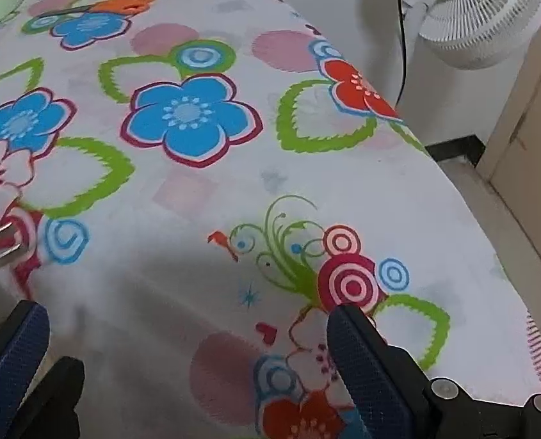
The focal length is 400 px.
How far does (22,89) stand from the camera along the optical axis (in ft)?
0.772

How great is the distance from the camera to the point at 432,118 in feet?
3.312

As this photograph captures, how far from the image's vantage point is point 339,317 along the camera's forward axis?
113mm

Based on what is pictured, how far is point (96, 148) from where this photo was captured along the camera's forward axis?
201mm

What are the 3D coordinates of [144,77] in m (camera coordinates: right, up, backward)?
(-0.082, 0.096, -0.243)

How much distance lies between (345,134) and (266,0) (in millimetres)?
189

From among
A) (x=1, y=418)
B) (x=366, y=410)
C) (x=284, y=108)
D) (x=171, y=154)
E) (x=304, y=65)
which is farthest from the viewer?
(x=304, y=65)

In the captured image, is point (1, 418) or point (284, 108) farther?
point (284, 108)

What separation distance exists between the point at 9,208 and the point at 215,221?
10.9 cm

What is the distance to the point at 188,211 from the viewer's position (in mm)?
180

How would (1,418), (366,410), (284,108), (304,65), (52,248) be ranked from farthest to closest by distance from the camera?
(304,65) → (284,108) → (52,248) → (366,410) → (1,418)

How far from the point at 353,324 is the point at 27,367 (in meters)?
0.089

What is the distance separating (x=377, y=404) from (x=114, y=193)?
0.153m

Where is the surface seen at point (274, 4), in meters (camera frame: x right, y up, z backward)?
(0.011, 0.193, -0.319)

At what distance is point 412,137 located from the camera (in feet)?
0.729

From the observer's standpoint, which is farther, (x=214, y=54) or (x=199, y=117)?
(x=214, y=54)

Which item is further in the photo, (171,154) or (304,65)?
(304,65)

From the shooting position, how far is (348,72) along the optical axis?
25.7 centimetres

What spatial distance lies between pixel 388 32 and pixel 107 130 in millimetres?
699

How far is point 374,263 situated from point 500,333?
0.070 m

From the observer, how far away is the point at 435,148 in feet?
3.755

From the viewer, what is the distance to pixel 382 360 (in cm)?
9.1

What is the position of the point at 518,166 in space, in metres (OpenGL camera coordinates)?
(0.785, 0.147, -1.045)
